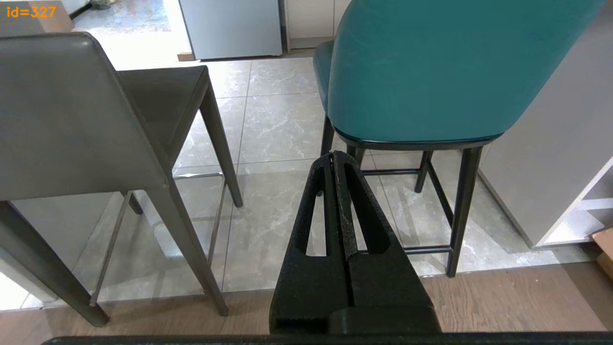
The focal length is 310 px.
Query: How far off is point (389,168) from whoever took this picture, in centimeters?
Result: 135.4 cm
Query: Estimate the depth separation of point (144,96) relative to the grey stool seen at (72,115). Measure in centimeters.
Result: 26.3 cm
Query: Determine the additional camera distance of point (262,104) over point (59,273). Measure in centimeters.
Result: 102.9 cm
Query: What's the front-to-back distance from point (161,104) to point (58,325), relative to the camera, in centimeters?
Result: 22.0 cm
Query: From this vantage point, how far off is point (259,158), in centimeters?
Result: 141.0 cm
